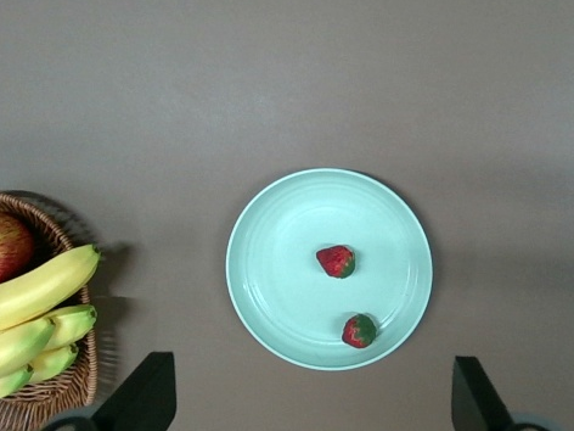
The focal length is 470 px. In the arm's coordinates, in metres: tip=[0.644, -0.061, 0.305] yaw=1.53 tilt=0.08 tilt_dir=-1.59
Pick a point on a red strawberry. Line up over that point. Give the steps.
Red strawberry: pixel (336, 259)
Where the gripper would land: (358, 240)
Gap right in the picture ≈ -0.020 m
Gap up in the picture ≈ -0.014 m
Picture right, in the arm's axes = (cos(yaw), sin(yaw)) = (cos(1.53), sin(1.53)) = (0.041, 0.999)
Picture up, in the arm's axes = (-sin(yaw), cos(yaw)) = (-0.999, 0.041)
Move = gap right × picture right + gap up × picture up = -0.020 × (0.041, 0.999) + (-0.014) × (-0.999, 0.041) = (0.013, -0.021) m
New position = tip + move = (0.644, -0.061) + (0.013, -0.021) = (0.657, -0.082) m
Length of the move = √(0.013² + (-0.021)²) = 0.025 m
Lined up before moving (within 0.02 m)? 0.025 ≥ 0.02, so no
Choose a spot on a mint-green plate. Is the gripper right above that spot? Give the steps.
Mint-green plate: pixel (293, 308)
Where the gripper would land: (358, 240)
Gap right in the picture ≈ -0.068 m
Gap up in the picture ≈ -0.070 m
Picture right, in the arm's axes = (cos(yaw), sin(yaw)) = (cos(1.53), sin(1.53)) = (0.041, 0.999)
Picture up, in the arm's axes = (-sin(yaw), cos(yaw)) = (-0.999, 0.041)
Move = gap right × picture right + gap up × picture up = -0.068 × (0.041, 0.999) + (-0.070) × (-0.999, 0.041) = (0.067, -0.071) m
New position = tip + move = (0.644, -0.061) + (0.067, -0.071) = (0.711, -0.132) m
Length of the move = √(0.067² + (-0.071)²) = 0.098 m
Lined up (within 0.02 m)? 0.098 ≥ 0.02, so no
